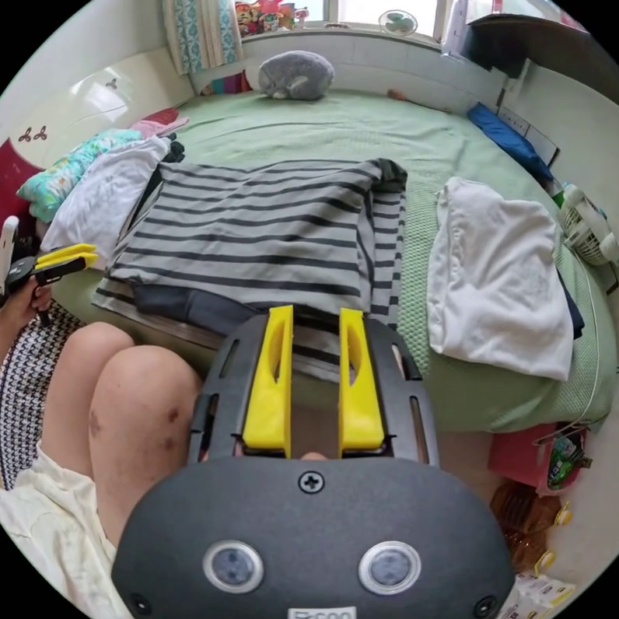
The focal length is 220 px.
[request] Quick one: depth of pixel (381, 190)? In inches, please. Number only.
[reply] 13.6
[request] Find the distance between pixel (491, 197) and the camera. In inches, please. Number only.
[reply] 9.8
[request] How far from the camera would you say pixel (270, 222) is? In inches, please. Number only.
[reply] 12.1
[request] Camera-wise, pixel (386, 246) or pixel (239, 397), which is closer?
[reply] pixel (239, 397)
[request] Estimate depth: pixel (137, 271). In inches, please. Number only.
[reply] 12.2
[request] I'd like the distance from the camera to pixel (432, 362). In inches, please. Number only.
[reply] 9.2
